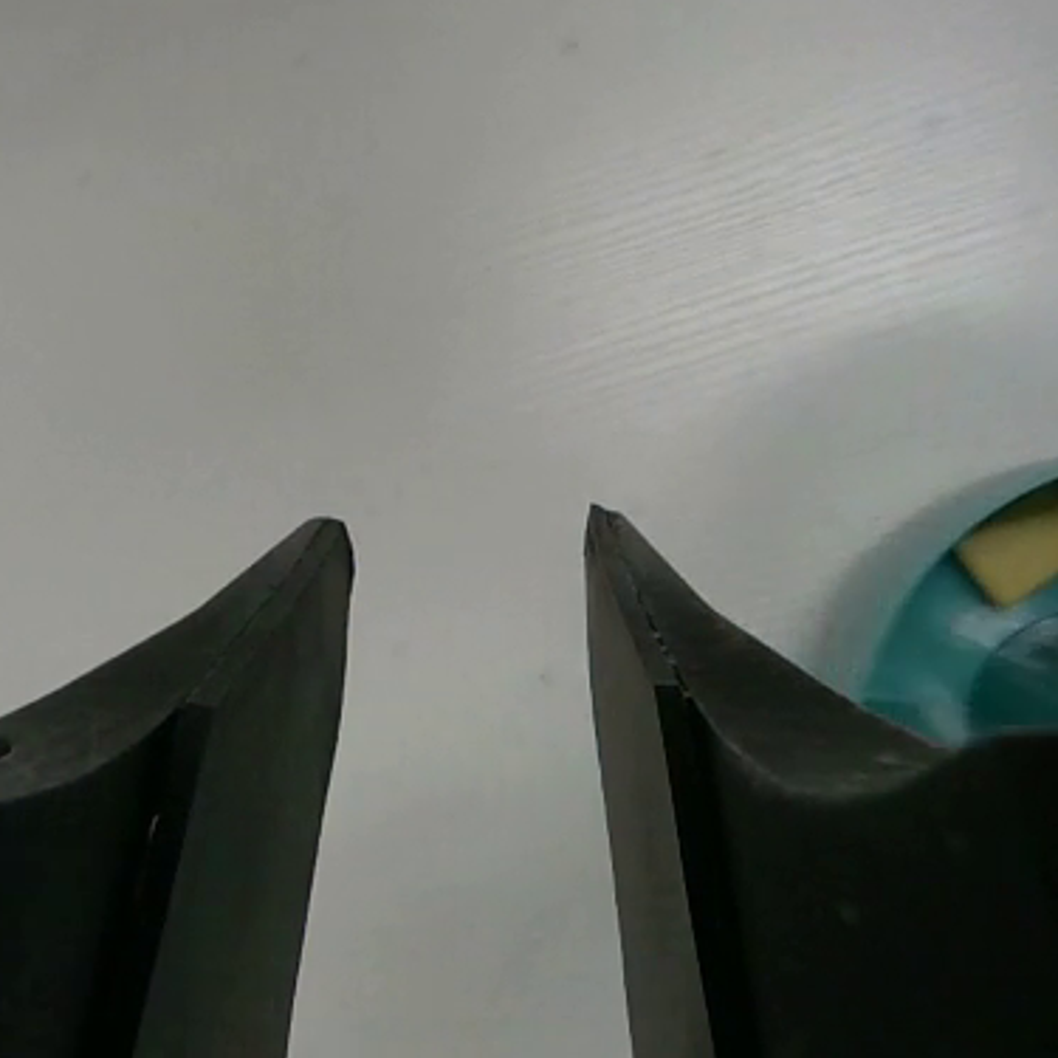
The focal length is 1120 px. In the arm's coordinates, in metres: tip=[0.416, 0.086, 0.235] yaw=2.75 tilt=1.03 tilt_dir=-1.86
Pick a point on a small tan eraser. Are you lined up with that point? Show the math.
Small tan eraser: pixel (1042, 534)
Going straight down, the gripper lands at: (602, 553)
Gap right in the picture ~ 0.121 m
Gap up in the picture ~ 0.002 m
Picture right, in the arm's axes = (cos(yaw), sin(yaw)) = (cos(2.75), sin(2.75)) = (-0.924, 0.382)
Picture up, in the arm's axes = (-sin(yaw), cos(yaw)) = (-0.382, -0.924)
Move = gap right * picture right + gap up * picture up = 0.121 * (-0.924, 0.382) + 0.002 * (-0.382, -0.924) = (-0.113, 0.044) m
Target = tip + move = (0.416, 0.086) + (-0.113, 0.044) = (0.303, 0.130) m
Length of the move = sqrt((-0.113)**2 + 0.044**2) = 0.121 m
Lined up (within 0.02 m)? 0.121 >= 0.02, so no
